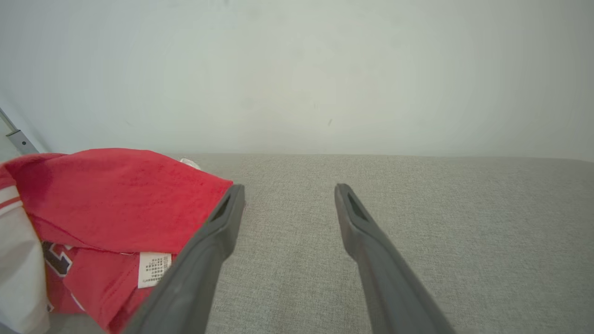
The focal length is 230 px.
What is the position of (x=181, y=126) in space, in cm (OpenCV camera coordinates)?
(-29.7, -14.9, 58.3)

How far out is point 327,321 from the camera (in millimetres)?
164

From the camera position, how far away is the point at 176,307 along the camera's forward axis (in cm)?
5.8

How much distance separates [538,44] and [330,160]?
0.37 m

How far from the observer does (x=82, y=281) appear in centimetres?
17.7

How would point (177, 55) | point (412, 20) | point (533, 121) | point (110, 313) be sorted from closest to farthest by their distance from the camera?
point (110, 313)
point (412, 20)
point (533, 121)
point (177, 55)

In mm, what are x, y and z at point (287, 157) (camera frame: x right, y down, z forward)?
(-15, -46, 386)

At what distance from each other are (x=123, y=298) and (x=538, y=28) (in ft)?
2.01

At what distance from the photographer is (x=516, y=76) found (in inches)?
13.94

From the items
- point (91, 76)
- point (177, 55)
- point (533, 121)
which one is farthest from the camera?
point (91, 76)

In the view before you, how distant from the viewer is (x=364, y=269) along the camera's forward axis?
0.248 ft

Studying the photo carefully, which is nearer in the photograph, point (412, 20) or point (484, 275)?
point (484, 275)

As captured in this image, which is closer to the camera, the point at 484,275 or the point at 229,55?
the point at 484,275

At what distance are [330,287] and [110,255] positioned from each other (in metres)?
0.19

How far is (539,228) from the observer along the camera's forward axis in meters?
0.20

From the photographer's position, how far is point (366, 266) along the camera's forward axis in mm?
73

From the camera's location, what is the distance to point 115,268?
0.617ft

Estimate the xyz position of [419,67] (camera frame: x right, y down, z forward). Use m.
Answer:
(0.213, -0.201, 0.384)

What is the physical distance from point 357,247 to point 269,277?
0.449ft

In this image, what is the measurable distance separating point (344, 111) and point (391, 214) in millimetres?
286

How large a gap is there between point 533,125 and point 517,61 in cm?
12.5

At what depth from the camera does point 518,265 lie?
178 millimetres

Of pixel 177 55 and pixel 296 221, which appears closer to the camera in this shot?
pixel 296 221
